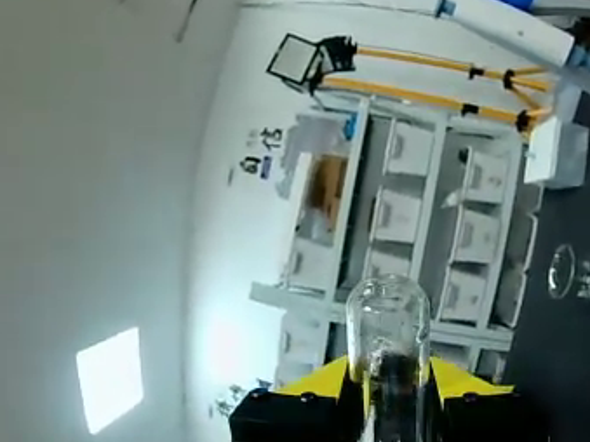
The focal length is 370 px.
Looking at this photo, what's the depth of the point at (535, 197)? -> 1.821 m
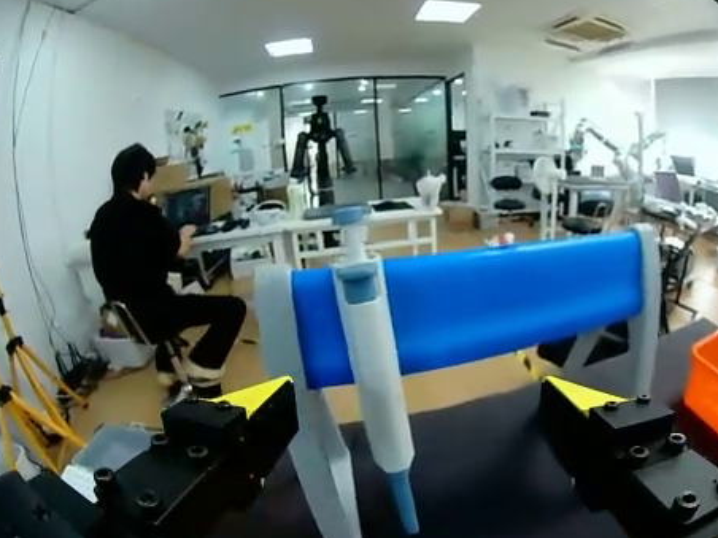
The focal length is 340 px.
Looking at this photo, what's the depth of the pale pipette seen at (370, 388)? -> 0.162 m
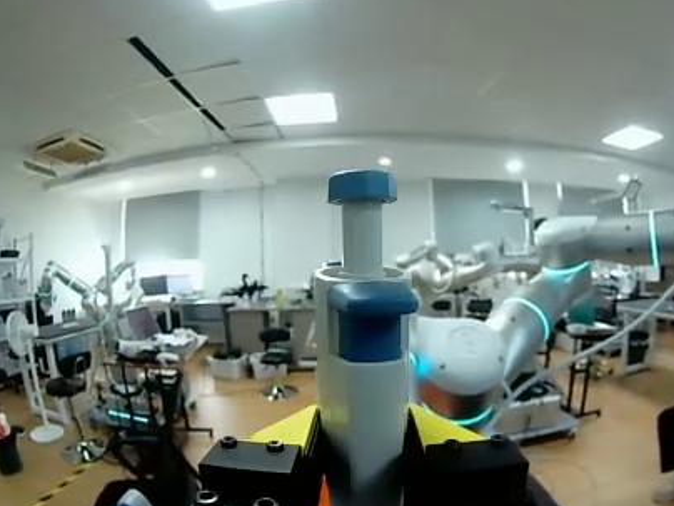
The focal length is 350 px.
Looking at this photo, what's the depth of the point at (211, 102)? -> 2.722 m
